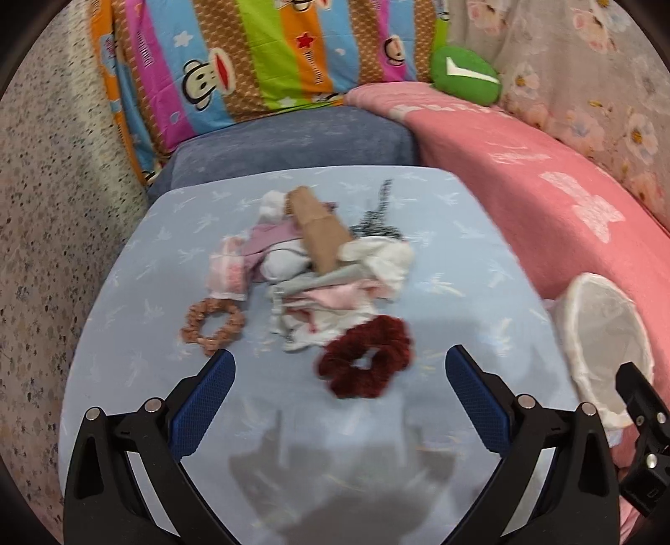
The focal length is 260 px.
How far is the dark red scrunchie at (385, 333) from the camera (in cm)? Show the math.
Real span ~ 5.9 cm
Edge pixels: (346, 331), (389, 382)
Span in the image = sqrt((389 - 346)**2 + (382 - 331)**2) = 67 px
Depth = focal length * real span / span in the image = 260 * 5.9 / 67 = 22.9 cm
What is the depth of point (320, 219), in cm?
27.3
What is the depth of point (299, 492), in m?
0.151
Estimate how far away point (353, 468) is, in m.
0.165
